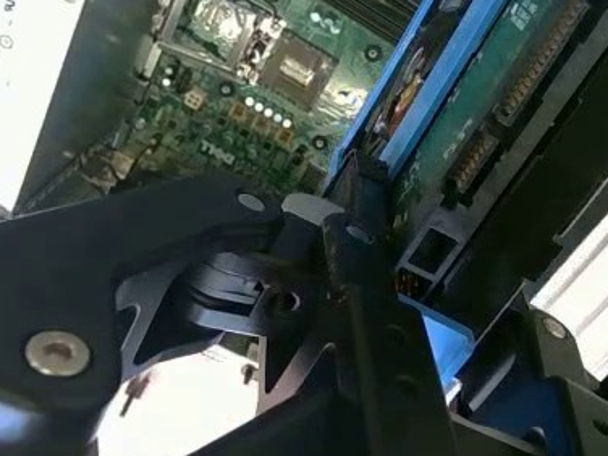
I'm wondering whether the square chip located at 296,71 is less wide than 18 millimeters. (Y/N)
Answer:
N
